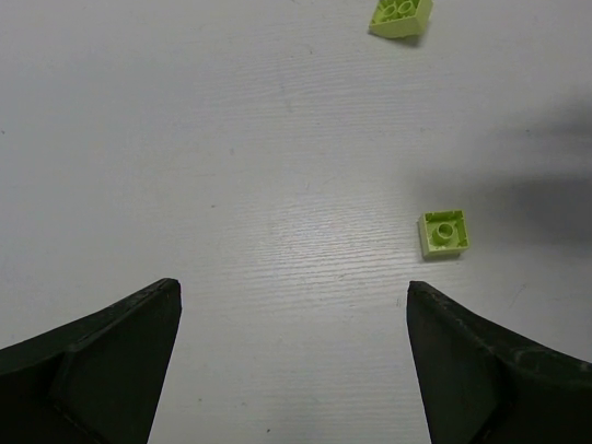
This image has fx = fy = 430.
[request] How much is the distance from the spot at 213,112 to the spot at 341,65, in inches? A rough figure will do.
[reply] 5
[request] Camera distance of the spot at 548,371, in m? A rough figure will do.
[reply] 0.07
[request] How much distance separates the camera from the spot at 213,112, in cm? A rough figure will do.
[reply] 39
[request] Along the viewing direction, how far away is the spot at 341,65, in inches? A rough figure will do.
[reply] 16
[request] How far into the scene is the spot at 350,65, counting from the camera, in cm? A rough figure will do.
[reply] 40
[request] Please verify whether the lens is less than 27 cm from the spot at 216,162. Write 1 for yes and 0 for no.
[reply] 0
